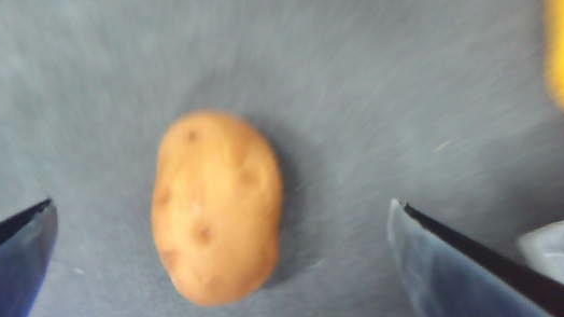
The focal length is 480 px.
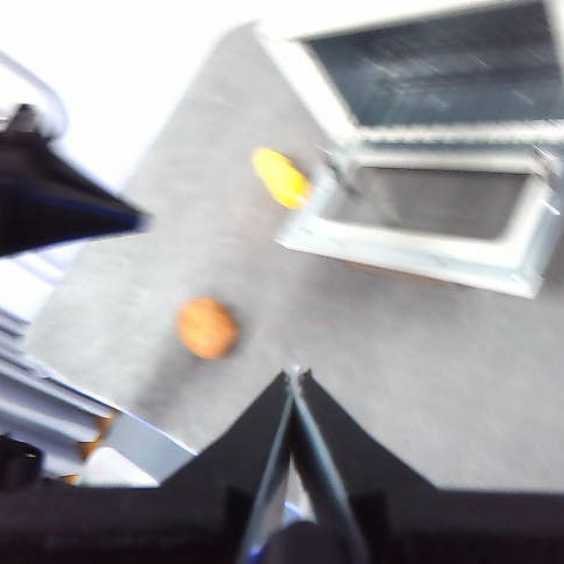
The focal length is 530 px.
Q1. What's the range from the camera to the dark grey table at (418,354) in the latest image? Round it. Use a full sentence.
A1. The dark grey table at (418,354) in the latest image lies at roughly 50 centimeters from the camera.

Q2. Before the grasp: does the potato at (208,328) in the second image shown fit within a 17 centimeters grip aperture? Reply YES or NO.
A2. YES

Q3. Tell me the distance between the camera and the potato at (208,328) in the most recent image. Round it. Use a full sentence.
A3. The z-distance from the camera to the potato at (208,328) in the most recent image is 60 centimeters.

